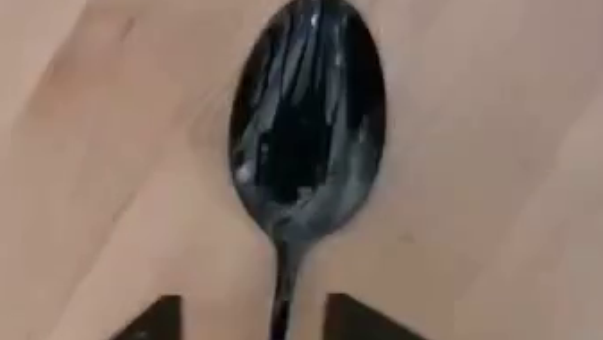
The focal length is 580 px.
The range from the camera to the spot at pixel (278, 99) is 5.9 in.
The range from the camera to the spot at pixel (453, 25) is 6.6 in.
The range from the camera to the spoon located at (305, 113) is 5.8 in.
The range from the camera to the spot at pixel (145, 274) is 6.3 in.
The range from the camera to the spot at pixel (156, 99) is 6.5 in.
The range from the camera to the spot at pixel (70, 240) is 6.3 in.
